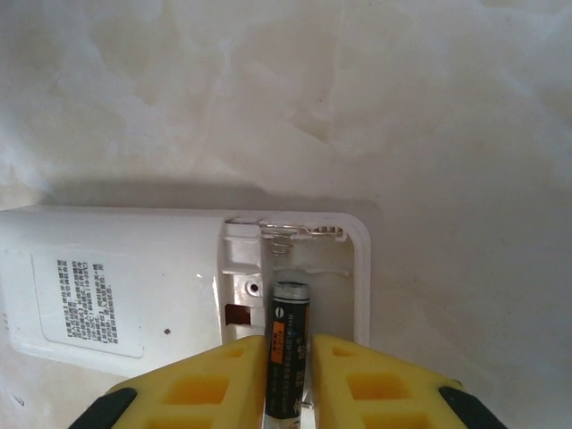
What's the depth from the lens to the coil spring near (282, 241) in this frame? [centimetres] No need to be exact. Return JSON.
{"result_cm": 10}
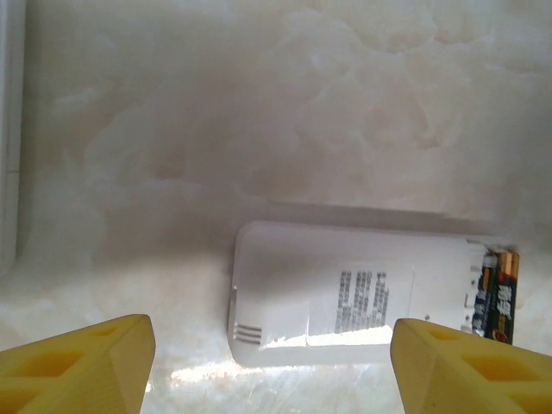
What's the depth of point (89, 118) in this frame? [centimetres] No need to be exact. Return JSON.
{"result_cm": 12}
